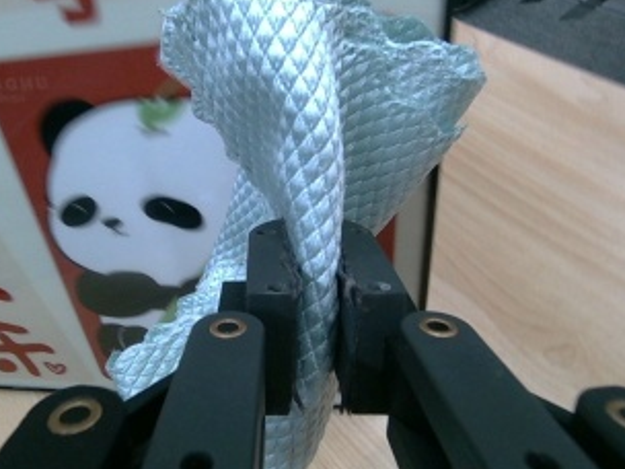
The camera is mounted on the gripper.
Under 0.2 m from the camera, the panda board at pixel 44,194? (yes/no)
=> Yes
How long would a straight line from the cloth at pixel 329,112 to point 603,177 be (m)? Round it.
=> 0.26 m
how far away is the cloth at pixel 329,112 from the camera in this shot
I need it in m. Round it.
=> 0.08 m
